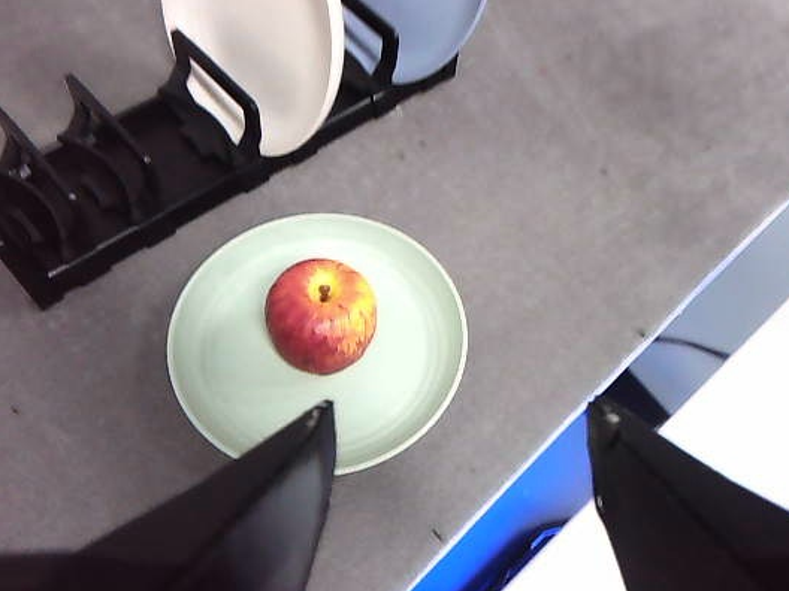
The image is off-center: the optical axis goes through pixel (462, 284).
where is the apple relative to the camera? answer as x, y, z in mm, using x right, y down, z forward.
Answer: (-91, 11, 434)
